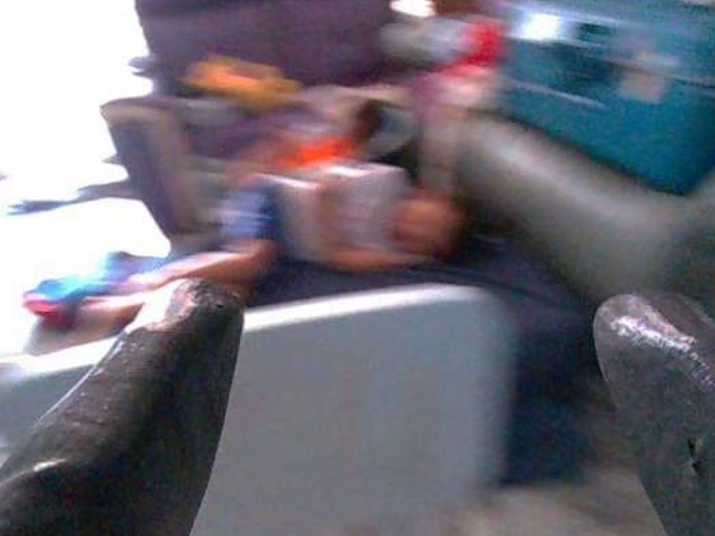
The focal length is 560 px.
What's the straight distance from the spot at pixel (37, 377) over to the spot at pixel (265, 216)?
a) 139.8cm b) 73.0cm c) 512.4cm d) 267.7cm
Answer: b)
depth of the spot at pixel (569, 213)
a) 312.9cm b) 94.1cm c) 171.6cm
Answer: b)
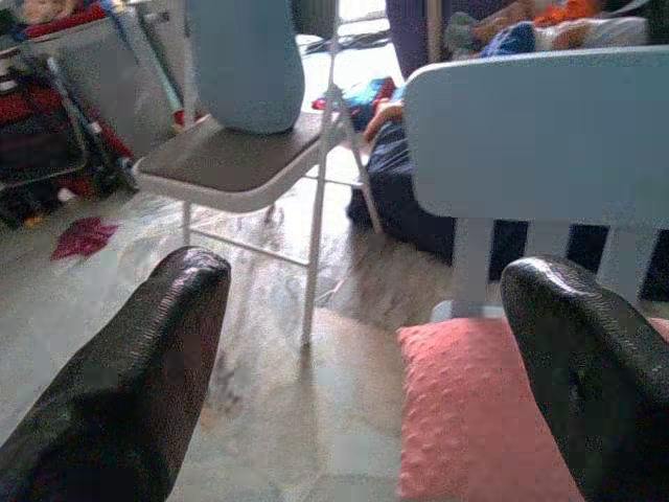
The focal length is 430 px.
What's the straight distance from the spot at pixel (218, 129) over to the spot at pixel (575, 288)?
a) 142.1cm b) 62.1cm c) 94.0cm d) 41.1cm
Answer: c)
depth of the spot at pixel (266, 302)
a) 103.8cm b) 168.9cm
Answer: a)
